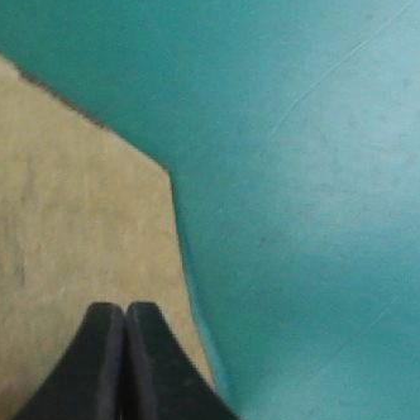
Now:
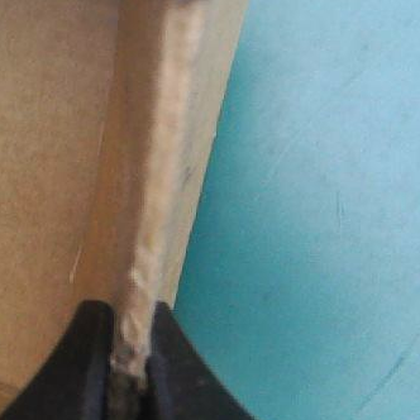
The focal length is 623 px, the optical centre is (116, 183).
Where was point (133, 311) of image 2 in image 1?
moved
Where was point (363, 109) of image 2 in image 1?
[360, 78]
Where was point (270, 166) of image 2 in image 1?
[270, 128]
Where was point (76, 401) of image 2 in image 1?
on the gripper
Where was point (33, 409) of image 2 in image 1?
on the gripper
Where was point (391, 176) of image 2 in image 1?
[381, 141]
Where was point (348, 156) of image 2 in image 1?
[342, 121]
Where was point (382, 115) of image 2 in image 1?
[378, 84]
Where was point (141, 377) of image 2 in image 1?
on the gripper
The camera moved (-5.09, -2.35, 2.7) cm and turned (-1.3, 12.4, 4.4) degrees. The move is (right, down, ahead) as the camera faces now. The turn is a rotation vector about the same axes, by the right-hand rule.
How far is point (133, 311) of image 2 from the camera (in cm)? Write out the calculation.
Match in image 1: it moved, so can't triangulate
Depth by eye ≈ 10.3 cm
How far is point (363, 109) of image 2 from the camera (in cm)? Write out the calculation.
Match in image 1: (360, 78)
Lens distortion: small
Corrected for the turn = (360, 78) rotated by (1.3, -12.4, -4.4) degrees = (207, 57)
Shift in x = 207 - 363 = -156 px
Pixels from centre = 207 - 116 = 91 px
Depth = (focal length · move right - pixels from centre · move ahead) / shift = (623 · (-5.09) - 91 · 2.7) / (-156) = (-3171.07 - 245.7) / (-156) = -3416.77 / (-156) = 21.9 cm
